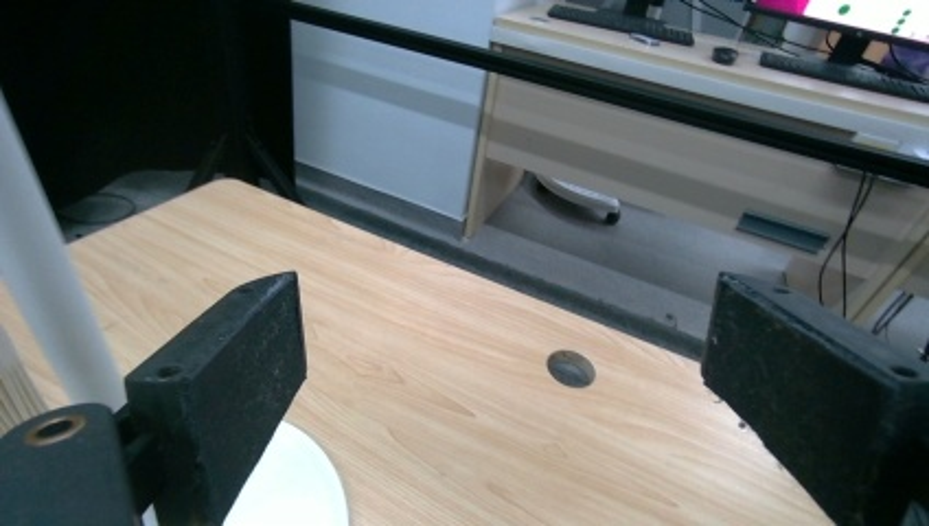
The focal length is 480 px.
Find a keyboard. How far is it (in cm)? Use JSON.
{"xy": [623, 25], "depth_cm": 136.6}
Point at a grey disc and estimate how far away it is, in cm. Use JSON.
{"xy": [570, 369], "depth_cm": 47.9}
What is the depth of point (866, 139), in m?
1.053
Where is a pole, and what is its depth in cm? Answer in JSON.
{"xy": [36, 288], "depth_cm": 15.2}
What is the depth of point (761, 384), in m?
0.081
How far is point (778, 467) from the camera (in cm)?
41.7
